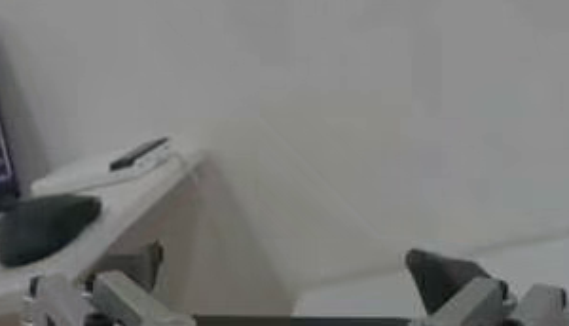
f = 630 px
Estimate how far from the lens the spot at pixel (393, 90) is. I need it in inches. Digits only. 26.9
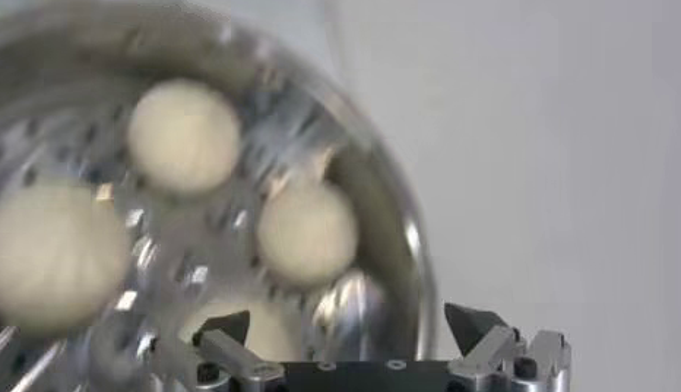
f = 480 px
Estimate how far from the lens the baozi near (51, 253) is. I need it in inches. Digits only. 8.8
